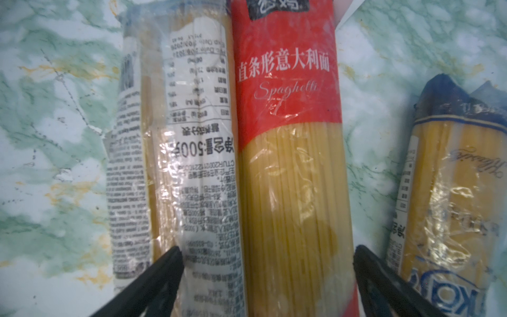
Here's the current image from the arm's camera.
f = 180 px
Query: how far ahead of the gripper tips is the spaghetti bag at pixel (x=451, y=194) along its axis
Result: The spaghetti bag at pixel (x=451, y=194): 27 mm.
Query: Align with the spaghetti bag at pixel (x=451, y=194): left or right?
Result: Right for the spaghetti bag at pixel (x=451, y=194).
